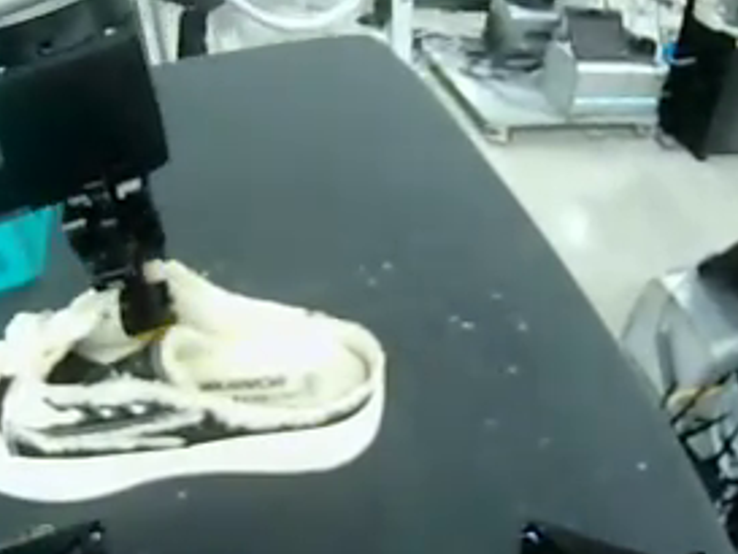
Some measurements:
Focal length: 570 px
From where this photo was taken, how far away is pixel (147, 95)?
Depth: 18.6 centimeters.
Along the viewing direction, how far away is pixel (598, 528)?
About 27.6 centimeters.
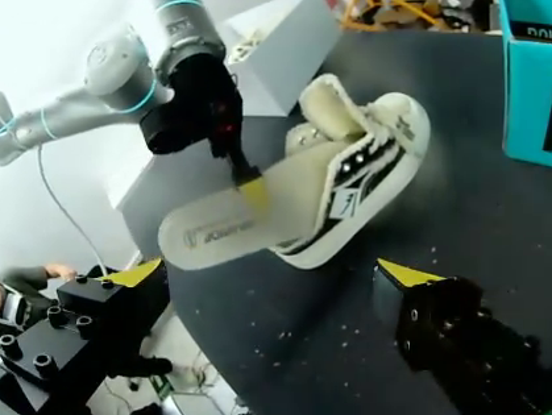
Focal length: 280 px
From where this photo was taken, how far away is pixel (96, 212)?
Depth: 143.6 centimeters.
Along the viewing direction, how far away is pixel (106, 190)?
About 143.7 centimeters.
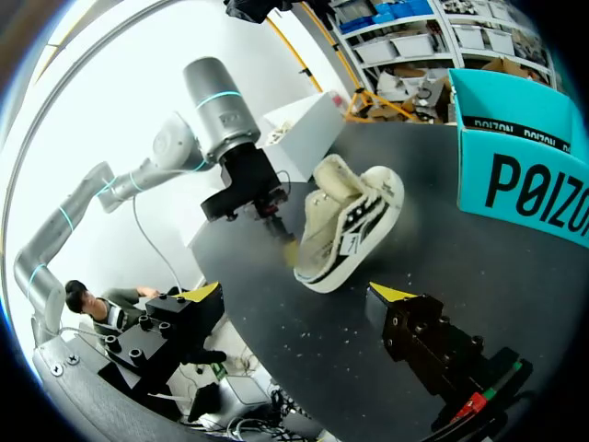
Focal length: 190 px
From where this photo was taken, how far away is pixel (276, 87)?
Depth: 168.8 centimeters.
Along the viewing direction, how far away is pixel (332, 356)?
About 23.0 centimeters.
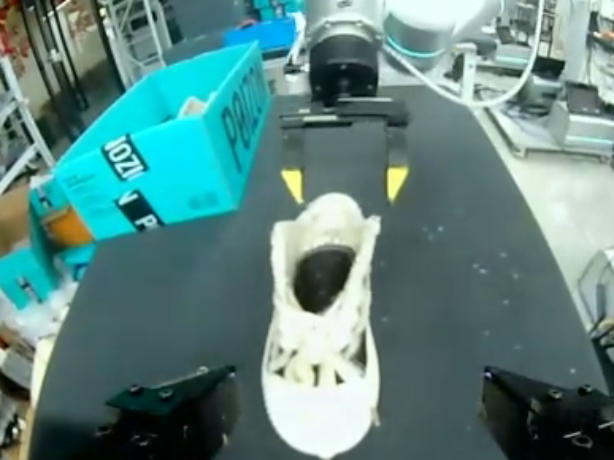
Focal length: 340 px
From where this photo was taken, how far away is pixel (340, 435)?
Depth: 21.8 centimeters.
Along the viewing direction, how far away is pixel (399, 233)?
About 38.9 centimeters.
